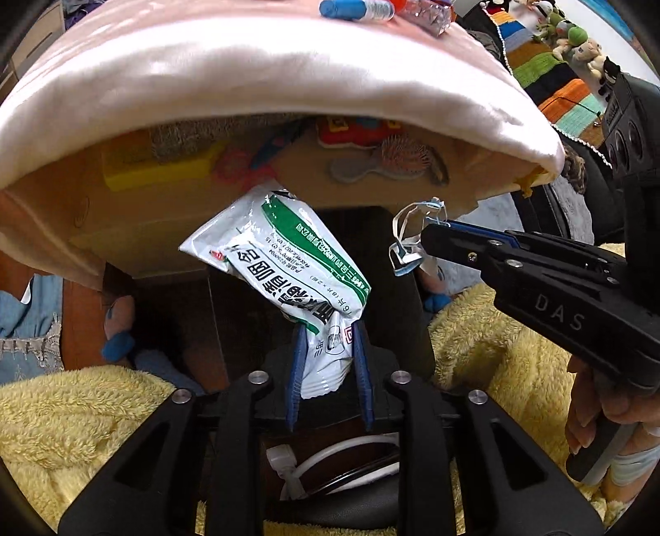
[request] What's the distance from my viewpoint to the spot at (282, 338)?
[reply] Around 0.19 m.
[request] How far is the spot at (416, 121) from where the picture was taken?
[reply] Around 0.11 m.
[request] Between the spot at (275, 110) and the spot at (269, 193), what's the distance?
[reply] Around 0.05 m.
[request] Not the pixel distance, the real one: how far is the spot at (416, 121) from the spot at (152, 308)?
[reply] Around 0.44 m.
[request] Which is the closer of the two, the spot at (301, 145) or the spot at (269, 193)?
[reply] The spot at (269, 193).
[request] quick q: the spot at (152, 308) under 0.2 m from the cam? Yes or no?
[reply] No.
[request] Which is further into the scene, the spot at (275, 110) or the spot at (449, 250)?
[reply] The spot at (449, 250).
